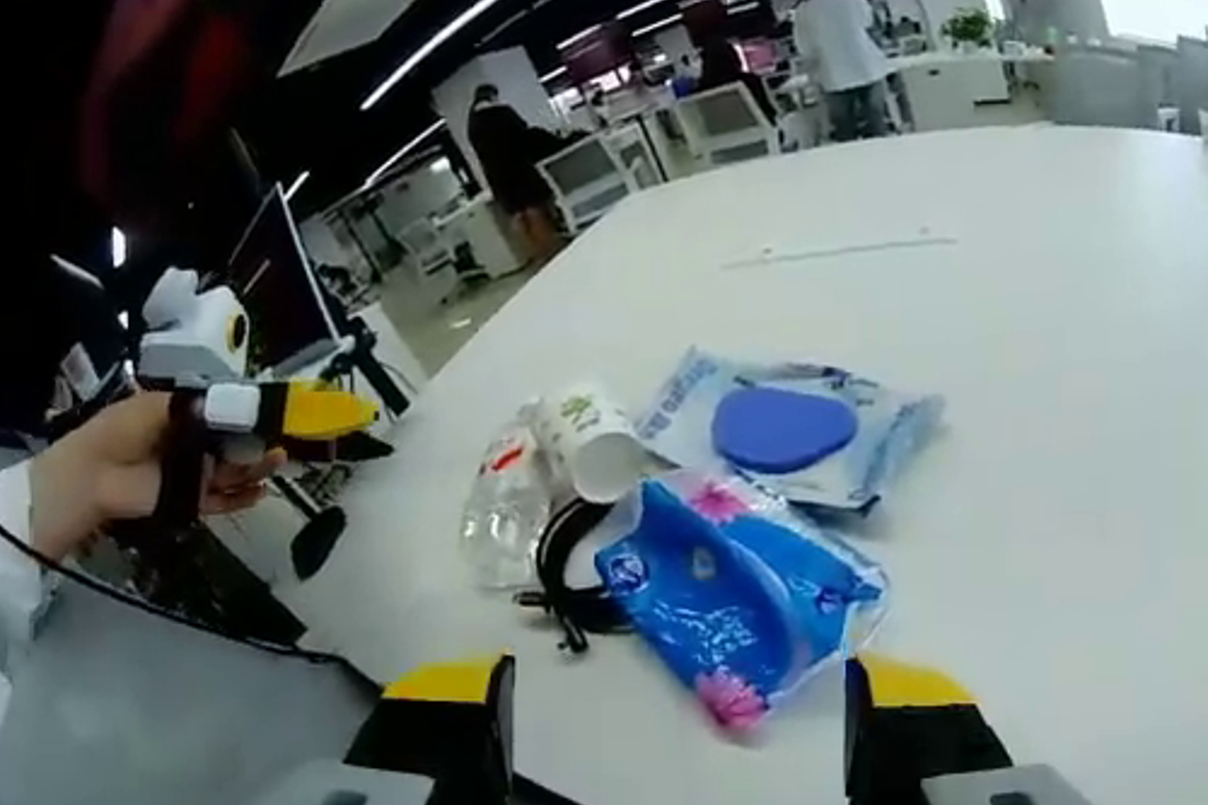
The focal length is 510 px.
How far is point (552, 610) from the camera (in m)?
0.309
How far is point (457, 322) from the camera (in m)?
3.826
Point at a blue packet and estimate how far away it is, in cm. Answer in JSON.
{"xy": [738, 588], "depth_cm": 24.2}
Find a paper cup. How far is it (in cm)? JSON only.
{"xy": [588, 436], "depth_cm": 31.5}
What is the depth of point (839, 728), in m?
0.195
